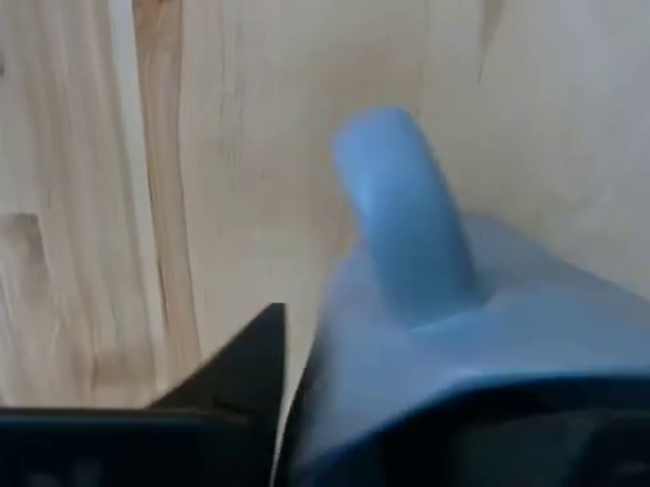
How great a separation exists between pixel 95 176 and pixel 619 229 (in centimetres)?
17.6

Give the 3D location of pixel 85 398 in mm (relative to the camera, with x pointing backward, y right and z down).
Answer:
(-178, -102, 66)

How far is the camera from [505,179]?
14.5 centimetres

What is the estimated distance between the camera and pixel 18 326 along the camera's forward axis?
0.17 meters

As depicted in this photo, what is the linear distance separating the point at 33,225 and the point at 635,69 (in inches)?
7.97

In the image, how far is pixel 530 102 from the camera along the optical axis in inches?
5.39

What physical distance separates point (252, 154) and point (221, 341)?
7.3 cm

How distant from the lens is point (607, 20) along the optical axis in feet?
0.42

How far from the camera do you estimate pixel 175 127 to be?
0.14m

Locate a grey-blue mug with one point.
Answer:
[488, 325]

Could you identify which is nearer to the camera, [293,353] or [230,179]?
[230,179]

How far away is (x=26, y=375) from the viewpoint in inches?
6.88

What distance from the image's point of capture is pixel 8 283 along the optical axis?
0.16m

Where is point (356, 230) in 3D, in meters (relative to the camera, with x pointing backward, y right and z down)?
(-0.152, 0.010, -0.004)

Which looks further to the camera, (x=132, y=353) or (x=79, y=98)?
(x=132, y=353)

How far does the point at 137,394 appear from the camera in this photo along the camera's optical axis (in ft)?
0.58

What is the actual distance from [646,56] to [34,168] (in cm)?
19.6
